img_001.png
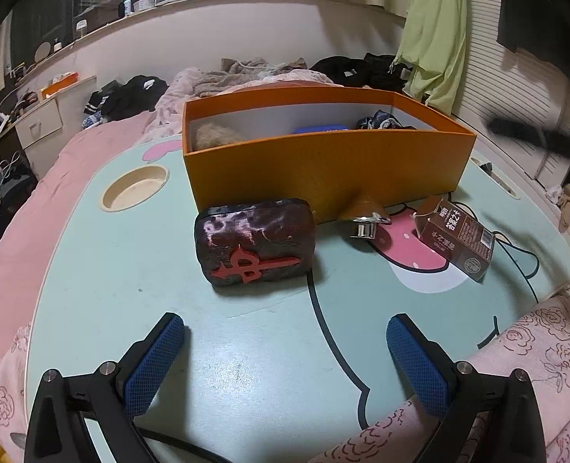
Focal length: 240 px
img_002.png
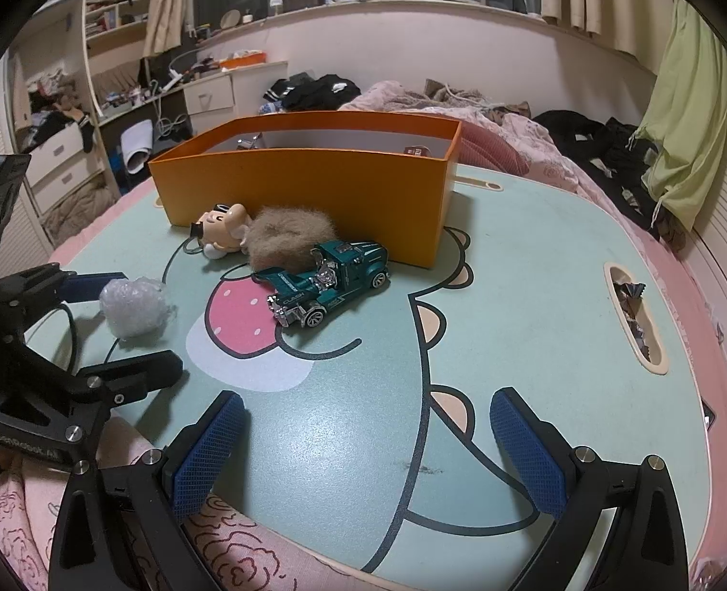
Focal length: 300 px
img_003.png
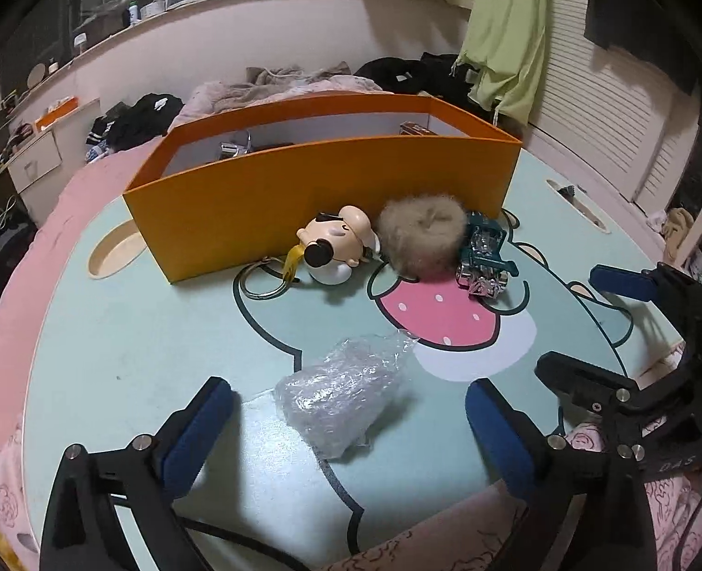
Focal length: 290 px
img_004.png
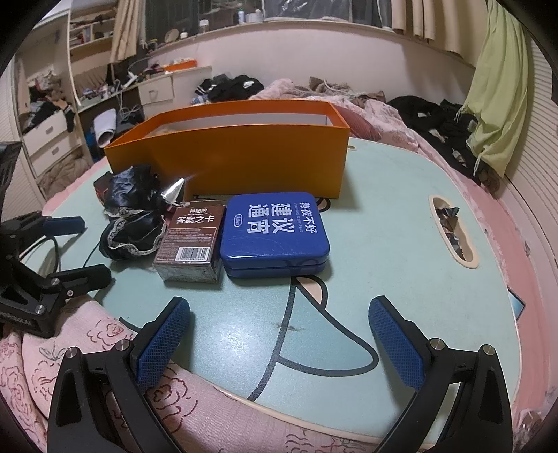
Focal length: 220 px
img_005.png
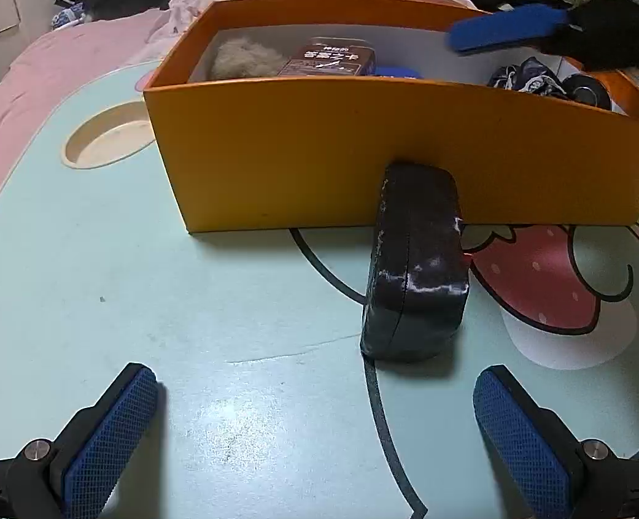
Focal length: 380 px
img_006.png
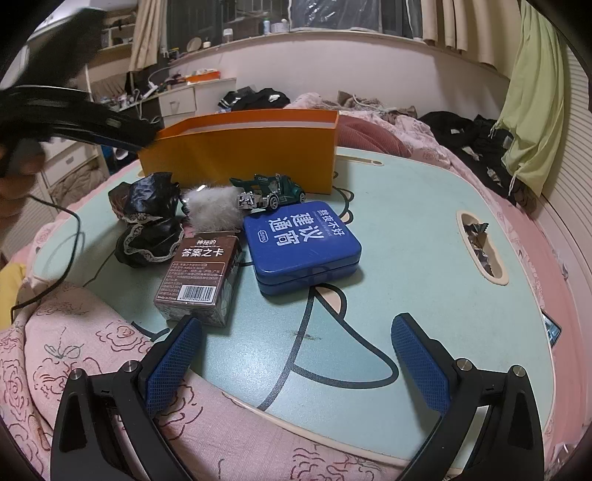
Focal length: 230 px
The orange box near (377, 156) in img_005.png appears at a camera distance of 12.5 cm.
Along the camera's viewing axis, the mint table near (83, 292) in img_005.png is 13.1 cm out.
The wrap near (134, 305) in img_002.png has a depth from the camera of 12.5 cm.
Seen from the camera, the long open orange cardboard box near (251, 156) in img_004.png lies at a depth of 16.1 cm.
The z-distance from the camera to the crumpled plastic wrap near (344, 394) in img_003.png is 8.5 cm.
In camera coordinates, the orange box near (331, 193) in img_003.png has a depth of 14.3 cm.
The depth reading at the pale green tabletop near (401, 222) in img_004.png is 16.7 cm.
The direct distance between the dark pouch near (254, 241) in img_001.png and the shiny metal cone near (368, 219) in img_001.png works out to 7.0 cm.
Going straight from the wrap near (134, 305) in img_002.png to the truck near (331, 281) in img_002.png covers 11.1 cm.
